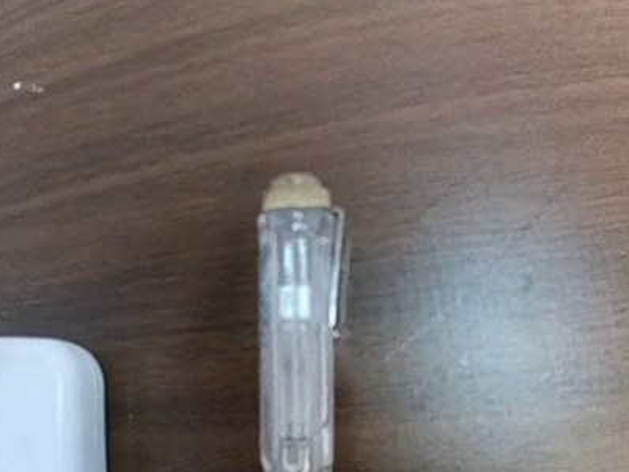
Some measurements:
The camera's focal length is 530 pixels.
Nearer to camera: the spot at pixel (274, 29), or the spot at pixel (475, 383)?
spot at pixel (475, 383)
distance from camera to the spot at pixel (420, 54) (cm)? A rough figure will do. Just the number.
12
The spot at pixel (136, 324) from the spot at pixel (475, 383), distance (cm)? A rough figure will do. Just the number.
7
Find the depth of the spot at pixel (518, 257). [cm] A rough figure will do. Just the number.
10
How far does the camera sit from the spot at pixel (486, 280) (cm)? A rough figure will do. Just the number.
10
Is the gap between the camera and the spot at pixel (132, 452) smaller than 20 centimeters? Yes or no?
yes
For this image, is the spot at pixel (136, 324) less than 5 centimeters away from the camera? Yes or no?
no
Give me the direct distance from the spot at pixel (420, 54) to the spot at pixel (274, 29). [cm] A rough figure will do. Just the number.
4
